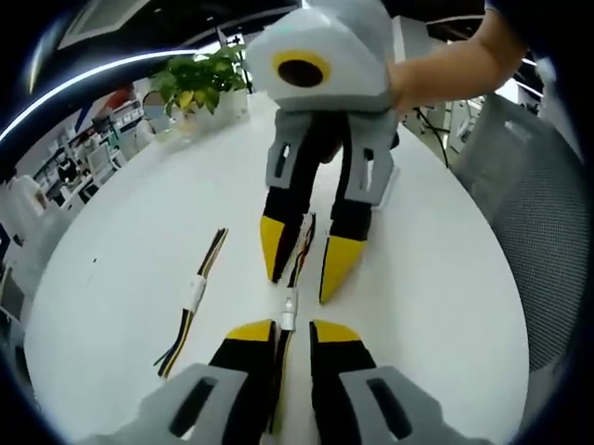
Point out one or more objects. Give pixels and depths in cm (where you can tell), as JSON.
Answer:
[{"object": "mated cable", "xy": [290, 311]}, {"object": "potted plant", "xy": [197, 82], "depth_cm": 40.1}]

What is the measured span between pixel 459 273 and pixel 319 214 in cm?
15.1

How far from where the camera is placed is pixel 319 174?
0.826ft

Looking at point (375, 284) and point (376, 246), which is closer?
point (375, 284)

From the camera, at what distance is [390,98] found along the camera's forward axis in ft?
0.279

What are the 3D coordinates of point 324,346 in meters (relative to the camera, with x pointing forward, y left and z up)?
(0.076, -0.013, -0.051)

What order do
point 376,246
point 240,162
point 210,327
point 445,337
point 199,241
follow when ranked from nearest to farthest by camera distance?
point 445,337 < point 210,327 < point 376,246 < point 199,241 < point 240,162

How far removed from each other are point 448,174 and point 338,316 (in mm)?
273

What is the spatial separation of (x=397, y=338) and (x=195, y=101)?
2.151 ft

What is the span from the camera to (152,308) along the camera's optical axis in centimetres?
14.3

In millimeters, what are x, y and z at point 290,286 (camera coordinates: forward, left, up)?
(148, 4, -43)

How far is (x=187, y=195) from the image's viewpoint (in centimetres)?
27.5

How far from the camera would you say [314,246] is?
172 millimetres

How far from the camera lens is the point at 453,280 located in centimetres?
12.2

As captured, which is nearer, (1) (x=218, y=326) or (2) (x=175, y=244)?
(1) (x=218, y=326)

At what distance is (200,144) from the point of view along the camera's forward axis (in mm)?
475

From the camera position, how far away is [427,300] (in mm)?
118

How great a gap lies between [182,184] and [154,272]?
193 mm
